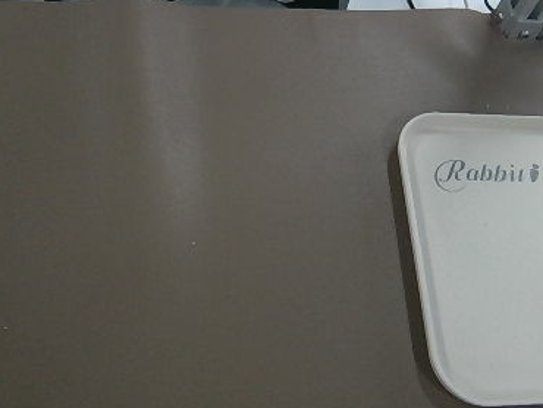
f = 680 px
lens-to-point 87,74 distance - 51.2 centimeters
lens-to-point 46,379 distance - 41.3 centimeters
lens-to-point 504,138 distance - 53.6 centimeters
lens-to-point 414,363 distance - 44.8 centimeters
lens-to-point 11,203 distance - 45.9 centimeters
lens-to-point 99,333 distance - 42.9 centimeters
true distance point 11,203 to point 190,328 - 14.7 centimeters
point 190,328 camera distance - 43.8 centimeters
